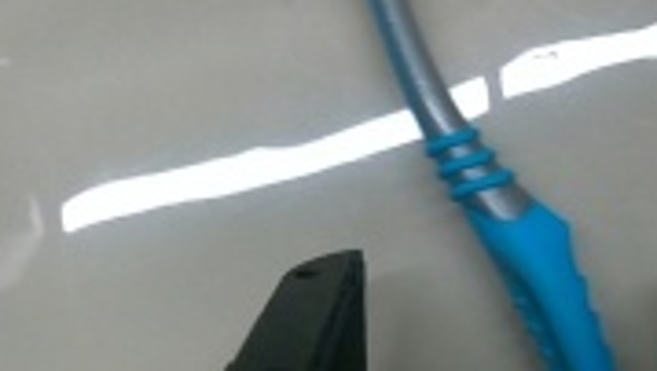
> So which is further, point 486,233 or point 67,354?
point 67,354
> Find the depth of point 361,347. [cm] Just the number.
9.0
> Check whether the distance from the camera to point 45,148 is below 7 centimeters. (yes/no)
no
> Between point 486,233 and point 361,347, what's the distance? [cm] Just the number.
2.7
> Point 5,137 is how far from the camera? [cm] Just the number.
13.6
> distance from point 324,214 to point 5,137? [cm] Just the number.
5.3
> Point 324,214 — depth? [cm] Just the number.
12.2
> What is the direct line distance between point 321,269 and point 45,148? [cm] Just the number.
6.3
